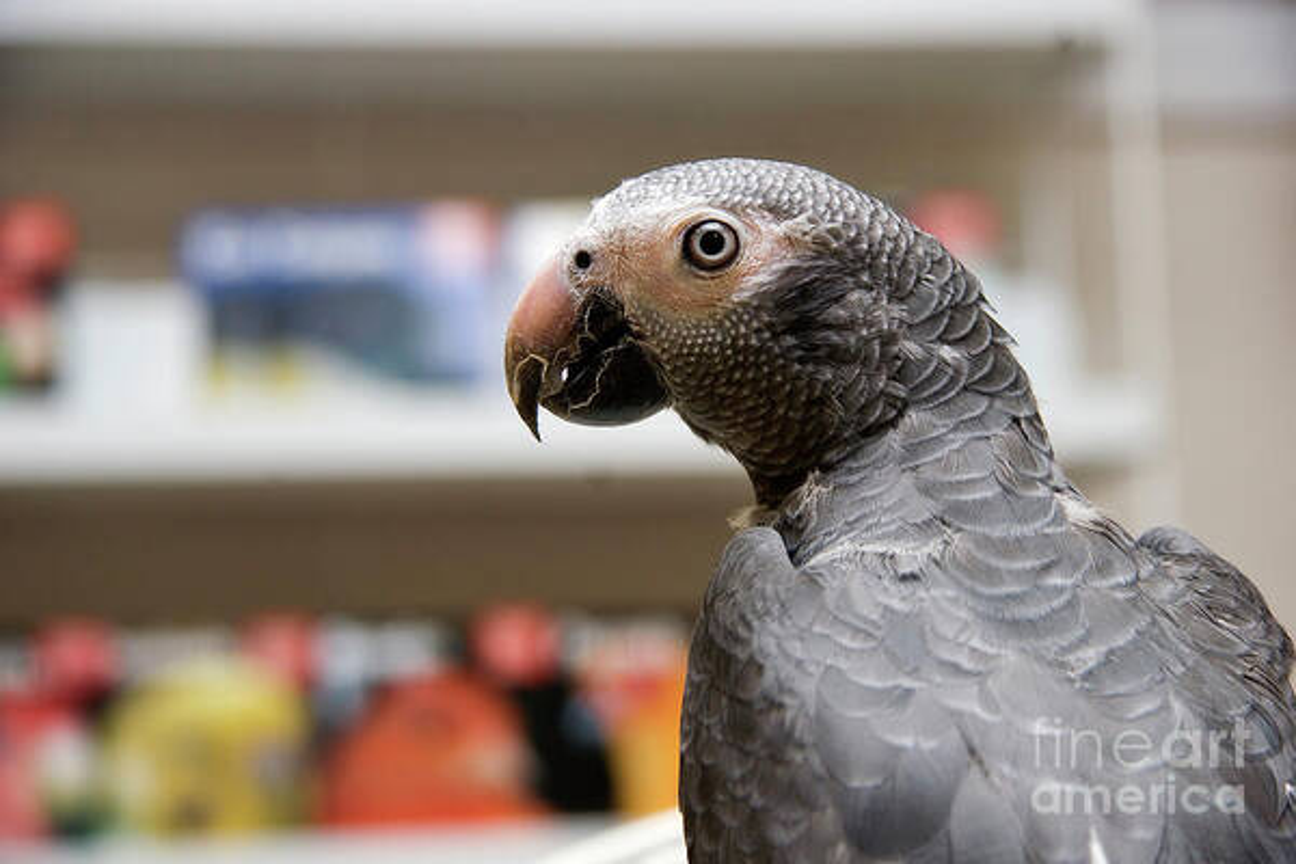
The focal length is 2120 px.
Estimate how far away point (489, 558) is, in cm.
189.4
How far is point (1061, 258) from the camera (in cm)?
191.4
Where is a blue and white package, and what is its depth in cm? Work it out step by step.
Position in the image: (351, 284)
Opposite edges: (180, 264), (489, 297)
Size in the image = √((489 − 180)² + (297 − 264)²) = 311 px
Actual size ≈ 24.0 cm
Depth = focal length × actual size / size in the image = 2120 × 24.0 / 311 = 163.6 cm
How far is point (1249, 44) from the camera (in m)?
1.968
